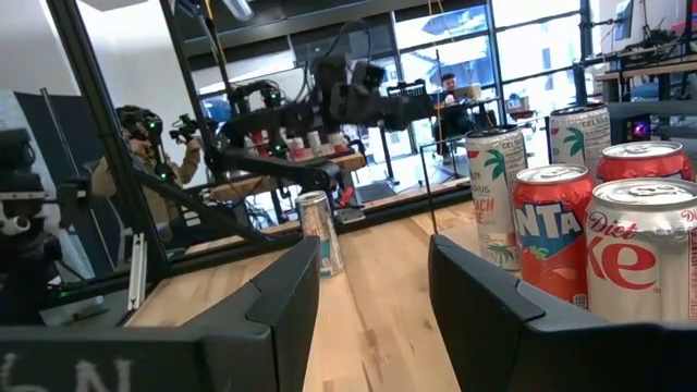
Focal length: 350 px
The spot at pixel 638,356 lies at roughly 0.04m from the camera.
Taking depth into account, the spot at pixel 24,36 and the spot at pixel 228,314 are 2.96m apart.
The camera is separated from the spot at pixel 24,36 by 2.09m.
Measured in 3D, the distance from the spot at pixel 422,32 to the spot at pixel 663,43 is 1.95m.
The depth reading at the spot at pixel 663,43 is 2.79m.
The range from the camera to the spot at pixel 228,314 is 0.06m.
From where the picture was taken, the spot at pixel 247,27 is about 3.32m away.
